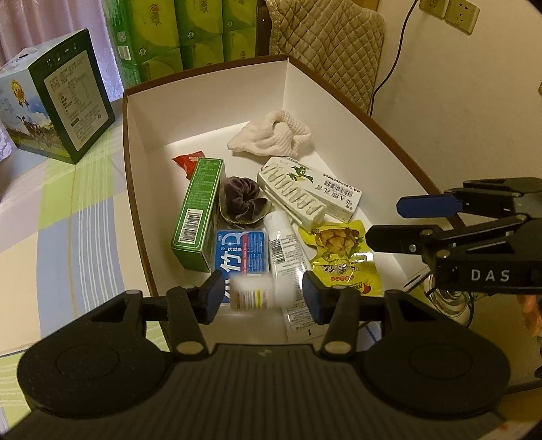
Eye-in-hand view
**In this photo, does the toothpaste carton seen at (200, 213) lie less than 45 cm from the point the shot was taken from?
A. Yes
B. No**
A. Yes

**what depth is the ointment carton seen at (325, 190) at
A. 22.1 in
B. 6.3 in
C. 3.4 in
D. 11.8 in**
D. 11.8 in

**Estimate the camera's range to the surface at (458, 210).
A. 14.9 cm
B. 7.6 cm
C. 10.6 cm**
A. 14.9 cm

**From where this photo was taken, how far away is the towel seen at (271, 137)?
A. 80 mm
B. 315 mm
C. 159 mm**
B. 315 mm

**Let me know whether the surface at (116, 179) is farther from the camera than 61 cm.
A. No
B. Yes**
A. No

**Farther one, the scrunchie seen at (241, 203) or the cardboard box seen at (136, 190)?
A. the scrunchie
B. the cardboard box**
A. the scrunchie

